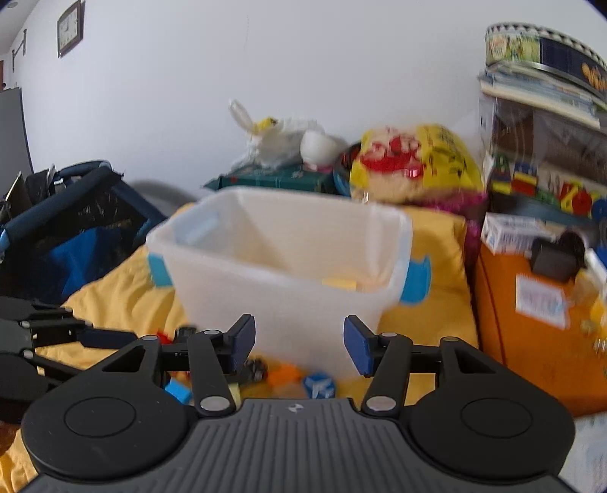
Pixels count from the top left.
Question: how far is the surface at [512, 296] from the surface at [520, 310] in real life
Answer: 3.1 cm

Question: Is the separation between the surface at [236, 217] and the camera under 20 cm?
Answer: no

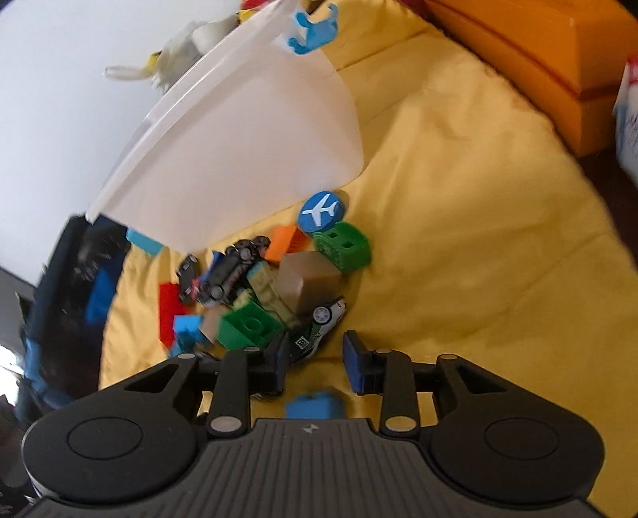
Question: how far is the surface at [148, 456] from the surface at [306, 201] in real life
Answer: 23.1 cm

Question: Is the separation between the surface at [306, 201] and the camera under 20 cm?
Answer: no

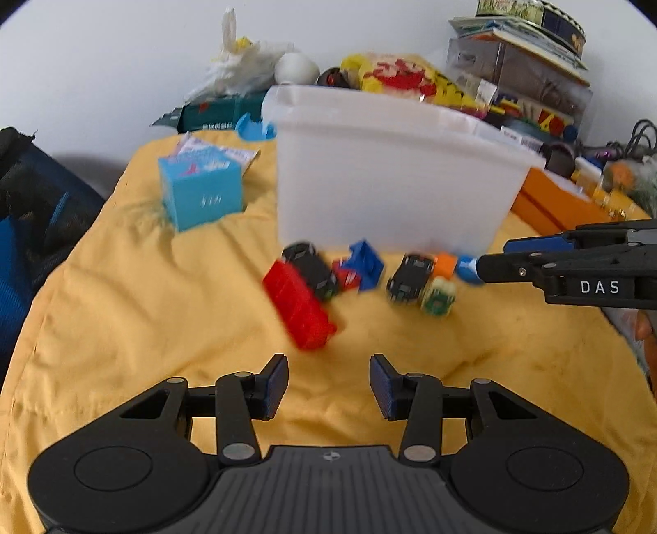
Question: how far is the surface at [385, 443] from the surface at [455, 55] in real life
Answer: 80.5 cm

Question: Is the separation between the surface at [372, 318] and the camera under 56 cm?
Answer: yes

